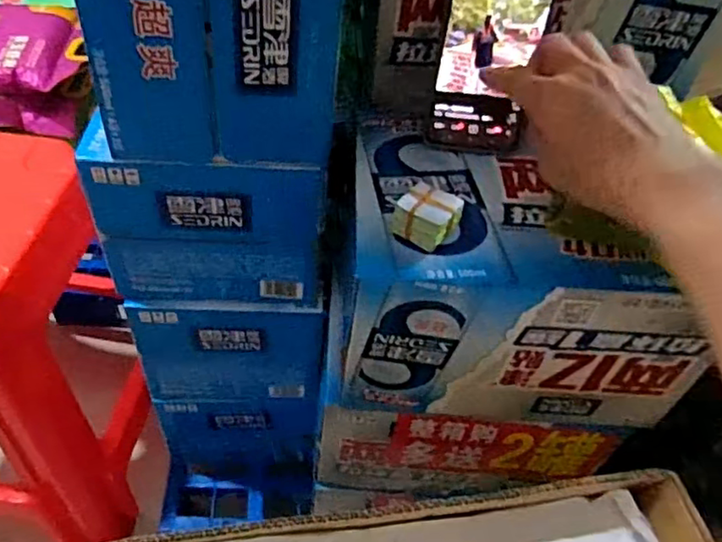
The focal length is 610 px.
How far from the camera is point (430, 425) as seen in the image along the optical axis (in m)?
0.557

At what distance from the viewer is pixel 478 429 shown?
1.844ft

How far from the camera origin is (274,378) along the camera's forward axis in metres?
0.691

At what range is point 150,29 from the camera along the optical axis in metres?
0.393

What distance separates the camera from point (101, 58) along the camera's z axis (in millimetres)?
406

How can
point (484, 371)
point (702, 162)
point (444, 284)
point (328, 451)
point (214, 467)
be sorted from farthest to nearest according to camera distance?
1. point (214, 467)
2. point (328, 451)
3. point (484, 371)
4. point (444, 284)
5. point (702, 162)

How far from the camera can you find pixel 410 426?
0.558 metres

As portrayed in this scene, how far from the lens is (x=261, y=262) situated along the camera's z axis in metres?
0.563

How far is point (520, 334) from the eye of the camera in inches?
17.95

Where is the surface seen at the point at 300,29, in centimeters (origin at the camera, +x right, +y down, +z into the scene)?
(-4.2, -15.9, 40.3)

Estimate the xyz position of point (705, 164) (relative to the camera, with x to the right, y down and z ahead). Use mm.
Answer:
(168, -52, 327)

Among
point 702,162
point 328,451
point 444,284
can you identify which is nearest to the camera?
point 702,162

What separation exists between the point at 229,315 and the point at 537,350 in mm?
300

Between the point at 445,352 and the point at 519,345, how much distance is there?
2.10 inches

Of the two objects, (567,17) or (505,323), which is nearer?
(505,323)

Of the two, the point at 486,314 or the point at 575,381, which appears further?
the point at 575,381

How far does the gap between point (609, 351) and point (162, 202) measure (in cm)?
37.0

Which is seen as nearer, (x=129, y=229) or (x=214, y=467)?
(x=129, y=229)

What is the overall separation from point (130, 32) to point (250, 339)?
334 millimetres

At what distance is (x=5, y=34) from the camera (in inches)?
38.74

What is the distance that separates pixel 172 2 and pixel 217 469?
0.635 meters

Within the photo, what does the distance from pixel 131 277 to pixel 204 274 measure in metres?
0.070

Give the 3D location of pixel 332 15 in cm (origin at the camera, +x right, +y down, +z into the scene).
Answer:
(-2.1, -16.5, 39.8)
